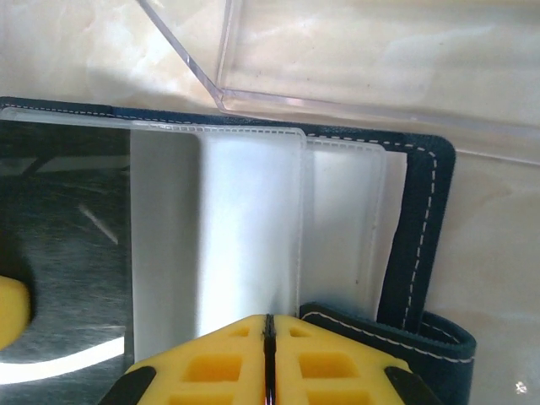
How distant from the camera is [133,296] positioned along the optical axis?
10.6 cm

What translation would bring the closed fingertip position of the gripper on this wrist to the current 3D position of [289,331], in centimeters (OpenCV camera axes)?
(0.4, -0.6, -1.5)

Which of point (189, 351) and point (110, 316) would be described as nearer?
point (189, 351)

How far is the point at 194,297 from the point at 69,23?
4.11 inches

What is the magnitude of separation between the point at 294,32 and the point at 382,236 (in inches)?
2.23

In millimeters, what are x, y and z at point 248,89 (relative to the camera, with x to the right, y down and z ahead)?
(-6, -33, 93)

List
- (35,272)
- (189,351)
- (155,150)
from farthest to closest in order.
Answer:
(35,272)
(155,150)
(189,351)

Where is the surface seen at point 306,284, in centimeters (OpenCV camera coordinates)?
(0.9, 2.0, 8.6)

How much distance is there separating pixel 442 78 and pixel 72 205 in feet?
0.38

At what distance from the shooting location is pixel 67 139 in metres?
0.11

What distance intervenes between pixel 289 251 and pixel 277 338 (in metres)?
0.02

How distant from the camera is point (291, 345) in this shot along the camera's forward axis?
0.07 metres

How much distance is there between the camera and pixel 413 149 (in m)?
0.07

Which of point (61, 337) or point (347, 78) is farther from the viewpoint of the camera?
point (61, 337)

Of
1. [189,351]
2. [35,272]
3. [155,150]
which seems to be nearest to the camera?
[189,351]

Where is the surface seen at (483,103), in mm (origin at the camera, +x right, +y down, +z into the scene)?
(47, -23, 72)

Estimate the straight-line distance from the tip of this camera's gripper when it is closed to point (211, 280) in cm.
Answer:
2.3

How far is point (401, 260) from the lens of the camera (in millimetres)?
76

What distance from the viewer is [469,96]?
0.240 ft

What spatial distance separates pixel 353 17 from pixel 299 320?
0.08 metres

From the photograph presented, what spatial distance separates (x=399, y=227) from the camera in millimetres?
75

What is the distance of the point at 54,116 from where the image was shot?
11.3 centimetres

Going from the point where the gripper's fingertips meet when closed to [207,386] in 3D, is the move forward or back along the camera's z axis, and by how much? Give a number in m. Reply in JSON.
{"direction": "back", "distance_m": 0.035}

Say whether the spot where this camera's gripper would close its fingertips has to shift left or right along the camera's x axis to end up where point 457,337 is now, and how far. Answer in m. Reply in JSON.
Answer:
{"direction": "right", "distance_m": 0.041}

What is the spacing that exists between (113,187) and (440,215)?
9.2cm

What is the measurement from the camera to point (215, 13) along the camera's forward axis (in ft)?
0.31
